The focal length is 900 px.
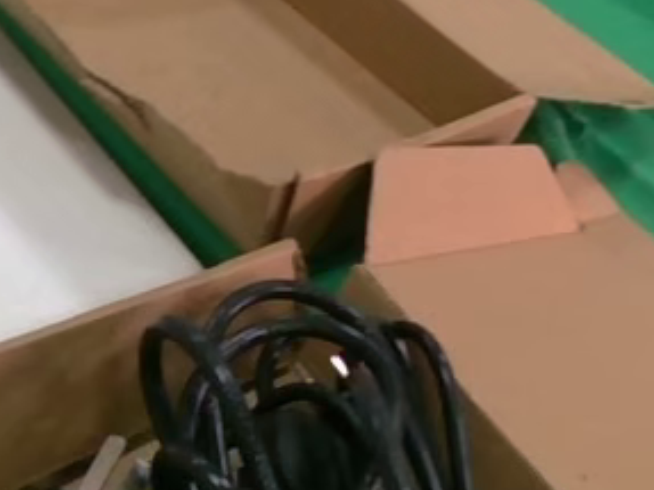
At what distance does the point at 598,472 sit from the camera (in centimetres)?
32.9

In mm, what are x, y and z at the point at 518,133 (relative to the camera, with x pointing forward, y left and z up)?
(473, -103, 60)

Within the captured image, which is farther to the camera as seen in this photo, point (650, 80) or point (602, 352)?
point (650, 80)

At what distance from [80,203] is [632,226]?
297 mm

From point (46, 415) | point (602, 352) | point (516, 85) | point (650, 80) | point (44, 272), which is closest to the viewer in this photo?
point (46, 415)

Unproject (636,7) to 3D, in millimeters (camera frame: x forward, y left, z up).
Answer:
(742, -265, 203)

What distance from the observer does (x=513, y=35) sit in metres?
0.621

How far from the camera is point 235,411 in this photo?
0.807 ft

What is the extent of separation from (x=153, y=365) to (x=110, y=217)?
132 mm

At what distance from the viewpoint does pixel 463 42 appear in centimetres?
49.7

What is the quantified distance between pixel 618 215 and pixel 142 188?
0.866 feet

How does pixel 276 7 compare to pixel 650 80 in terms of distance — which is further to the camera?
pixel 650 80

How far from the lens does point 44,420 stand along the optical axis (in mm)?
278

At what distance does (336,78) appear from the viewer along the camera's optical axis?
20.40 inches

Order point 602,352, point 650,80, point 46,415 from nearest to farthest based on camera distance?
point 46,415
point 602,352
point 650,80

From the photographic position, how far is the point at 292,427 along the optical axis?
0.280m

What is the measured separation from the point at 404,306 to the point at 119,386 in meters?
0.115

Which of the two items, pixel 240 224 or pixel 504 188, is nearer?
pixel 240 224

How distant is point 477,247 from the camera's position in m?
0.414

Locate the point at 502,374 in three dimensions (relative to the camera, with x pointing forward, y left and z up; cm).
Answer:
(35.3, -6.9, -5.1)

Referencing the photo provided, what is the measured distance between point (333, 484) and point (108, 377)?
0.269 feet

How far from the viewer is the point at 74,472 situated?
0.303 metres

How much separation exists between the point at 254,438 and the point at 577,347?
20.2 centimetres
